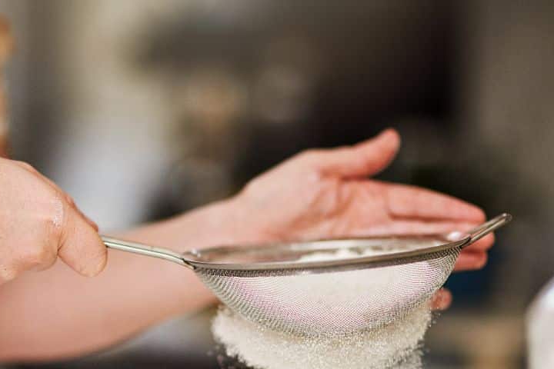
For point (282,331) versus point (191,223), closer to the camera is point (282,331).
The camera sees the fine mesh sieve located at (323,276) at a depth of 76.6 cm.
From the fine mesh sieve located at (323,276) to point (432,217) it is 20.1 cm.
The range from the camera to point (432,217) is 93.6 cm.
Point (100,308) appears at a camera distance of 102.9 cm.
A straight line from point (100,308) to point (191,223) would be 10.3 cm long.
